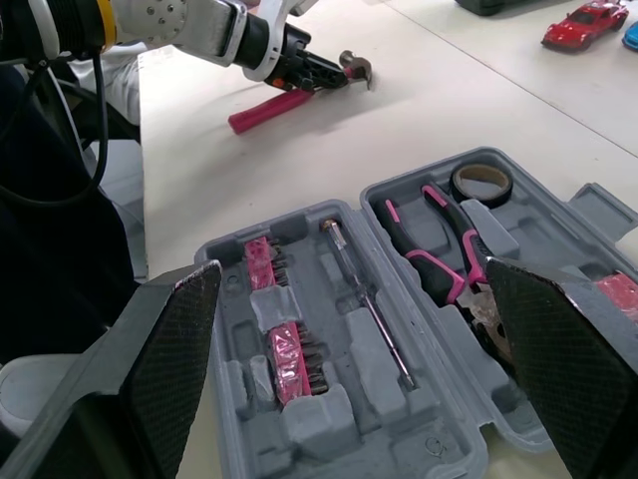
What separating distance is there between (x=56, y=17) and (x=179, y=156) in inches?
6.42

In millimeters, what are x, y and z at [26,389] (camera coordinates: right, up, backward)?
(-217, -110, -286)

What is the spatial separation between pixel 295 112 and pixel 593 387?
15.74 inches

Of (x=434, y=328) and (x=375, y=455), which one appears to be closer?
(x=375, y=455)

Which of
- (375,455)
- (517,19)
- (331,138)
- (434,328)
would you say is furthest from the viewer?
(517,19)

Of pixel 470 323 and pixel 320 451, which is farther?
pixel 470 323

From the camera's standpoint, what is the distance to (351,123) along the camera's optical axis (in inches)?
15.22

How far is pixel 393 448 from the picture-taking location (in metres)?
0.186

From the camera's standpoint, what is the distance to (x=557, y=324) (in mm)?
72

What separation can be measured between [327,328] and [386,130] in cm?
21.6

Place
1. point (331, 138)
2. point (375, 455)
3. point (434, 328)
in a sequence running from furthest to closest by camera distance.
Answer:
point (331, 138), point (434, 328), point (375, 455)

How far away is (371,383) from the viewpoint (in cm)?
20.2

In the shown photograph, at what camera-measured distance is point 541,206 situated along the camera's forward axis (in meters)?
0.263

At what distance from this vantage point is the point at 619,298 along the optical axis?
0.202 m

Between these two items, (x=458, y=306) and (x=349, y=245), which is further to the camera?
(x=349, y=245)

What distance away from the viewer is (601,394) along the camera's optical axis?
6.1 centimetres

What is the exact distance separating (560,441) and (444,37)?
1.695ft

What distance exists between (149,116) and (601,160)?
0.475 metres

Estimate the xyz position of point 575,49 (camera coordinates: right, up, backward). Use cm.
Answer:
(28.4, 21.2, -42.1)

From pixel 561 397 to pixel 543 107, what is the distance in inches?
14.27

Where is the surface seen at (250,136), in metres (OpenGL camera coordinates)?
(-0.071, 0.110, -0.407)

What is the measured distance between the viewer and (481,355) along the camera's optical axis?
201 mm

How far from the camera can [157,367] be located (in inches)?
2.49
